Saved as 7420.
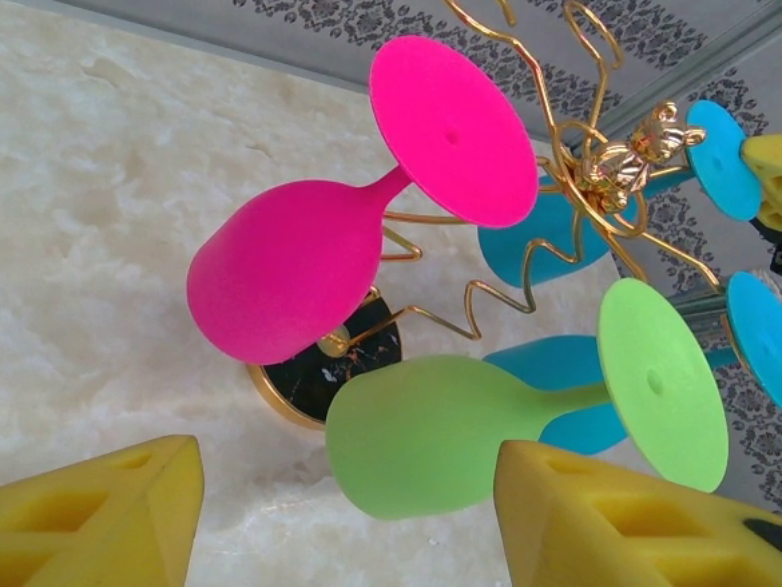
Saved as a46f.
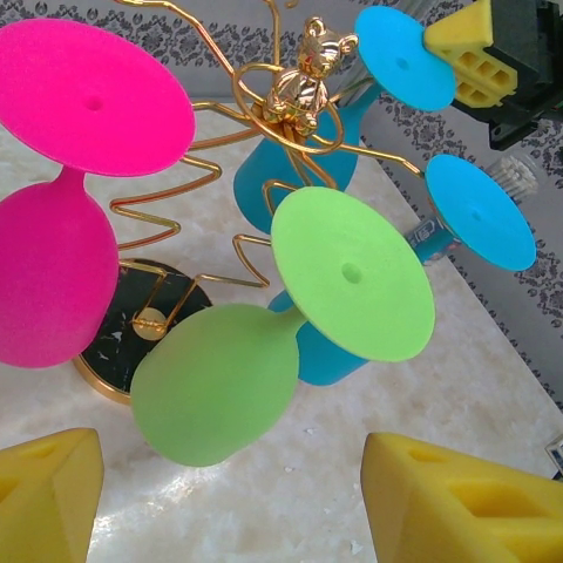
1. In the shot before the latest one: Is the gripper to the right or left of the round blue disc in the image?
Left
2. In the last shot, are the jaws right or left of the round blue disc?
Left
